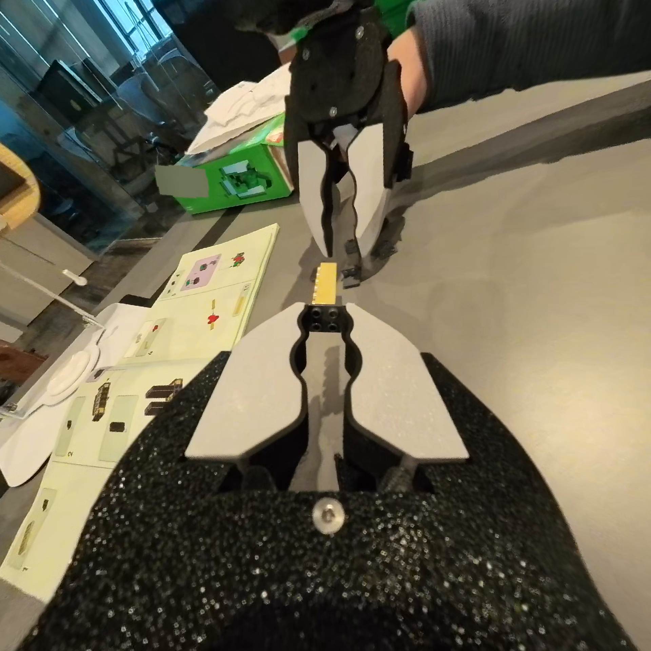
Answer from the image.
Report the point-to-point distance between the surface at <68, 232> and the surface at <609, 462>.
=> 453 centimeters
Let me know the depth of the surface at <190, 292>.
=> 36 centimeters
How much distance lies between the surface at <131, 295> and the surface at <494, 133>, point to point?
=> 54 centimeters
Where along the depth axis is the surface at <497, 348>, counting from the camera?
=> 17 centimeters
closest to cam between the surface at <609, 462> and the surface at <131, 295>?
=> the surface at <609, 462>
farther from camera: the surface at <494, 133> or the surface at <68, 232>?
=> the surface at <68, 232>
